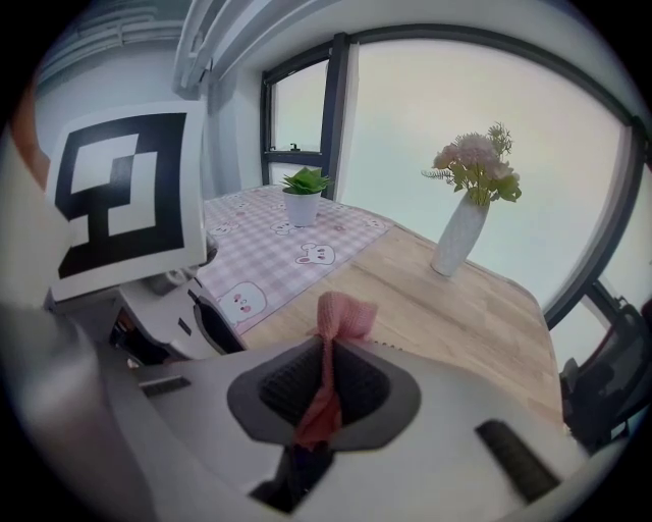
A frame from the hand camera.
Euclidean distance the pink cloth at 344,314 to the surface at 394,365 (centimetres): 5.5
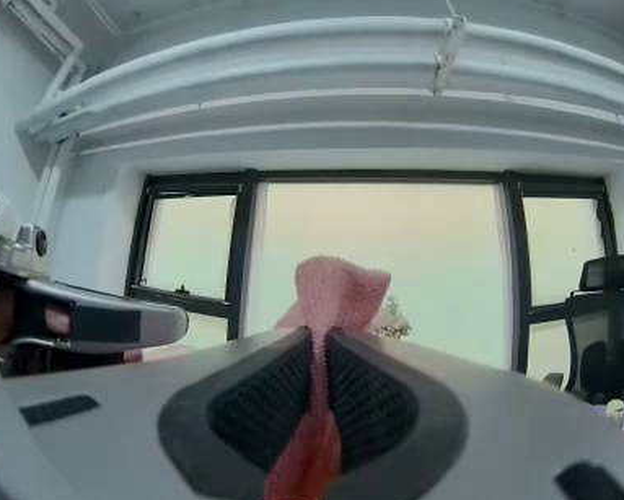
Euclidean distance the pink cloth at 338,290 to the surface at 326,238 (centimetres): 141.3
